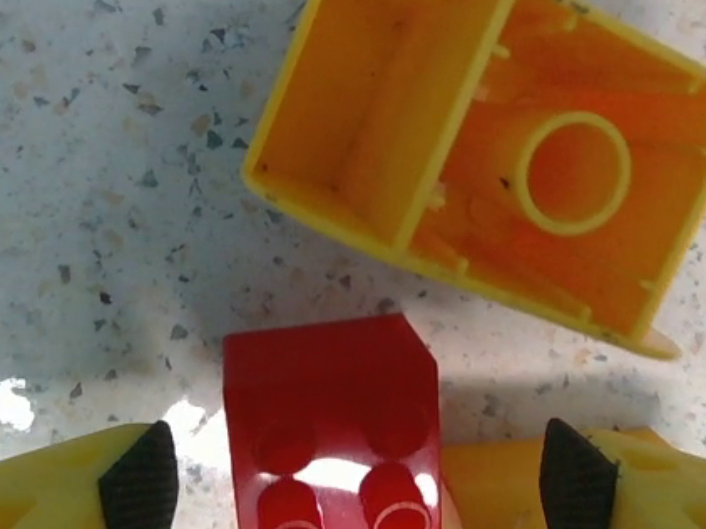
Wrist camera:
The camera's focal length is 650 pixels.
1. A horizontal scan of the image sees the small red lego @ (332, 439) before the upturned yellow lego @ (519, 196). At which edge, right or left, does the scan finish?
right
2. Consider two statements: the small red lego @ (332, 439) is to the right of the upturned yellow lego @ (519, 196), and the small red lego @ (332, 439) is to the left of the upturned yellow lego @ (519, 196). Which statement holds, the first claim or the second claim?
the second claim
